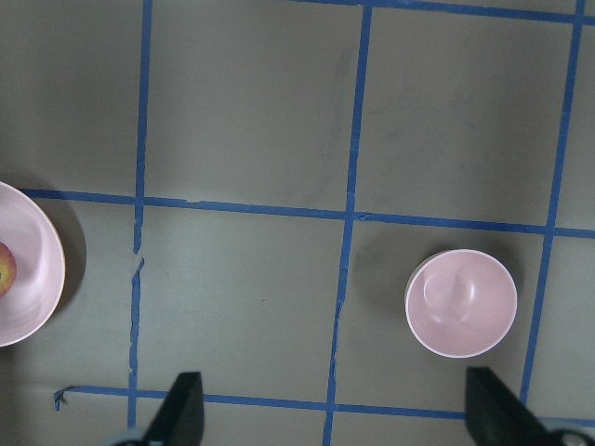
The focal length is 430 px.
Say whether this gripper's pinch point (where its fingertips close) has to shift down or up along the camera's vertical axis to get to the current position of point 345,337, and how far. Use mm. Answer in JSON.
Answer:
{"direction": "down", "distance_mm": 79}

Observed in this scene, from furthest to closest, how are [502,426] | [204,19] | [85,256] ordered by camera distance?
1. [85,256]
2. [204,19]
3. [502,426]

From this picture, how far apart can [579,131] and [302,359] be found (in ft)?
1.365

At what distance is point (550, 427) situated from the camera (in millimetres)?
536

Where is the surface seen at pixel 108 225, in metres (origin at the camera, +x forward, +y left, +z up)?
(0.500, 0.220, -0.001)

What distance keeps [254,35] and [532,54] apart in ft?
1.015

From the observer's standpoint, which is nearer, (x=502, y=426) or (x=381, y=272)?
(x=502, y=426)

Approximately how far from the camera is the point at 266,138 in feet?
1.604

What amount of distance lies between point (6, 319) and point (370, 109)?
0.489m

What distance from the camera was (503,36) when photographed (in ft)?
1.562

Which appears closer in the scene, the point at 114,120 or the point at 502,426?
the point at 502,426

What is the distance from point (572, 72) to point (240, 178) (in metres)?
0.392

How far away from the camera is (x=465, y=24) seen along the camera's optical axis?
474 millimetres

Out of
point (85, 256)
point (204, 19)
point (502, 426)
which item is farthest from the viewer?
point (85, 256)

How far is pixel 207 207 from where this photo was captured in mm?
498

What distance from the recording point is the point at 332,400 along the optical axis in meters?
0.530

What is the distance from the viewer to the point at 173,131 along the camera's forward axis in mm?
487

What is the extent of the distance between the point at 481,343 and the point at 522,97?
0.927 ft

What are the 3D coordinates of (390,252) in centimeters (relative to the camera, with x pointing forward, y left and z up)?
(50.7, -10.7, -3.3)

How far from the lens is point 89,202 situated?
0.496 metres

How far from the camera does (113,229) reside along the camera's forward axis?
0.500m

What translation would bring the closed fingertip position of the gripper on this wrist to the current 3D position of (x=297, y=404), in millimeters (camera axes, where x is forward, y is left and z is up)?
(369, 14, -164)

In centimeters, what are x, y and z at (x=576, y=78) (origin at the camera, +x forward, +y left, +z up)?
(48.2, -31.3, 16.4)

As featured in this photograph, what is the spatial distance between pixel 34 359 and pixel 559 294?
63.6 centimetres

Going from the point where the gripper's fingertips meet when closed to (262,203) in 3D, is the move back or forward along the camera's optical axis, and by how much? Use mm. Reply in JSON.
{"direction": "forward", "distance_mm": 338}

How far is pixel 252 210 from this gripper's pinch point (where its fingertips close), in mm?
352
